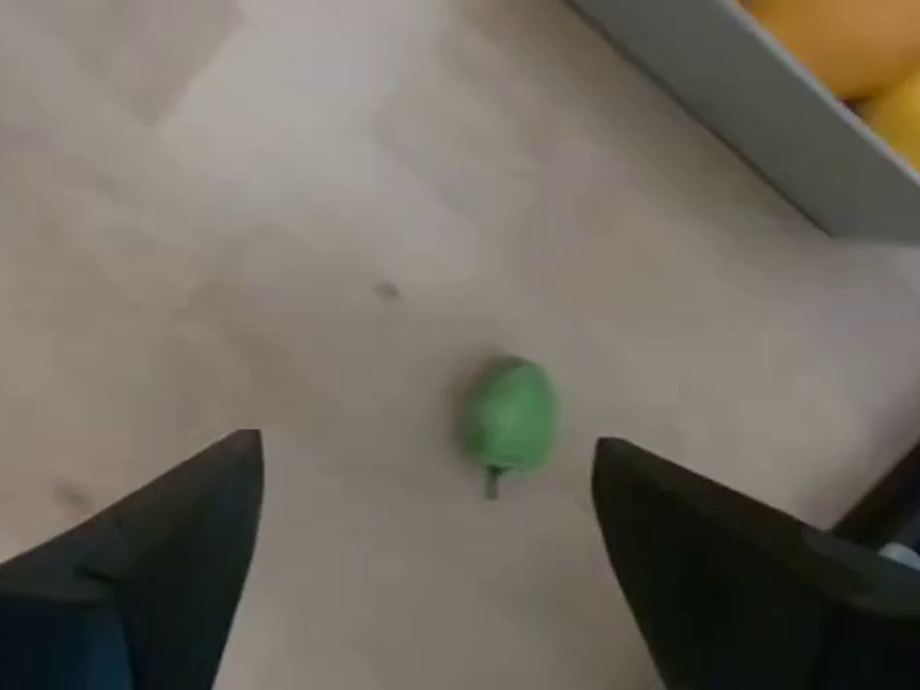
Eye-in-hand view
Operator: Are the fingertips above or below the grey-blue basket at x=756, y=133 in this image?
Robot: Below.
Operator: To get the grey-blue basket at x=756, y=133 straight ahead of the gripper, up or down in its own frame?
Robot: Up.
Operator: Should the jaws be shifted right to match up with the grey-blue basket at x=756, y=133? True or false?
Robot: true
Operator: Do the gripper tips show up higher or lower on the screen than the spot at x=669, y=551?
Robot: Higher.
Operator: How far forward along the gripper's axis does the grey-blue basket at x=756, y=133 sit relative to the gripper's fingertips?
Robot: Approx. 11.4 cm.
